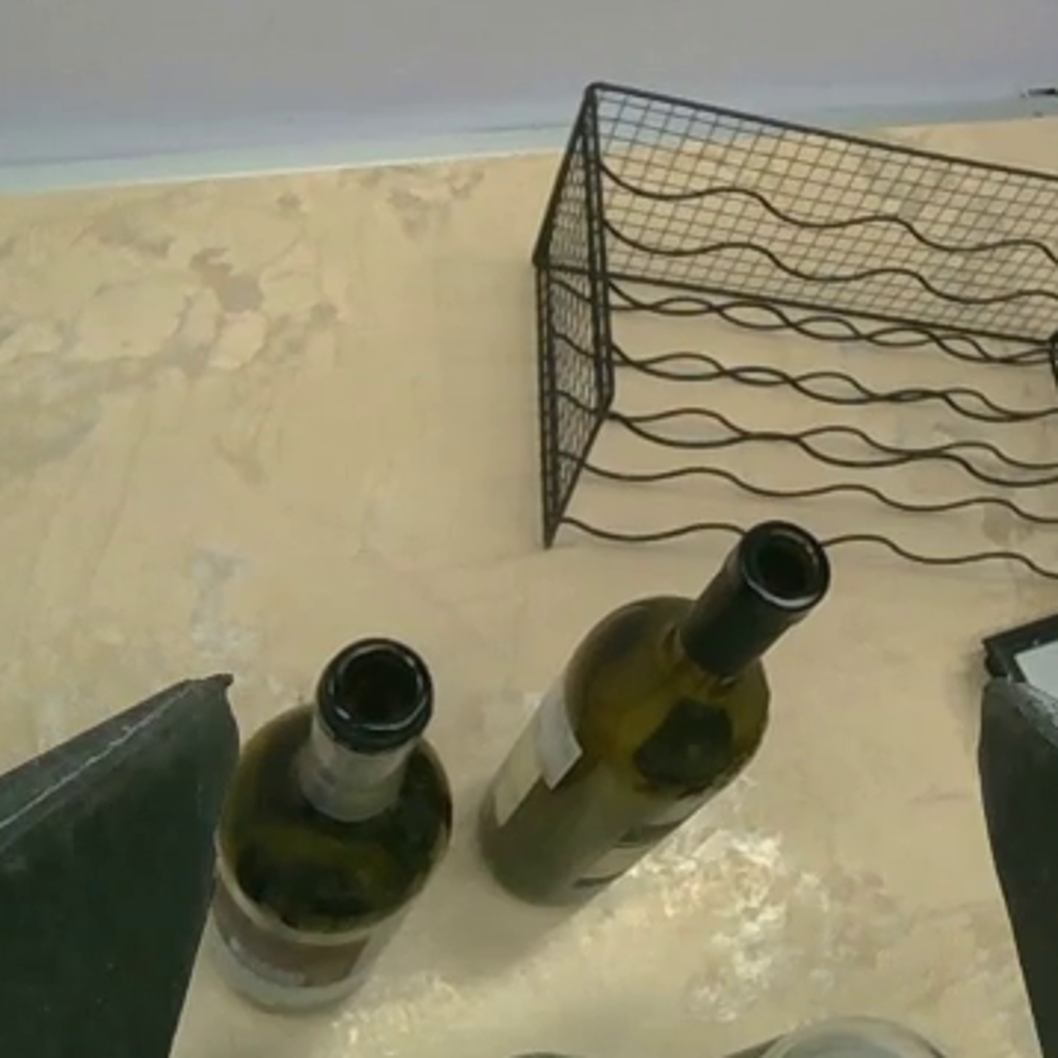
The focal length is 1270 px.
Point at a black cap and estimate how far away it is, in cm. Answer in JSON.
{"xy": [379, 687], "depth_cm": 31.9}
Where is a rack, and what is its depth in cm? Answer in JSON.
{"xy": [885, 344], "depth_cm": 83.9}
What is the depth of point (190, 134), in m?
0.744
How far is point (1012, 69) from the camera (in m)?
1.023
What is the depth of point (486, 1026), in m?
0.556
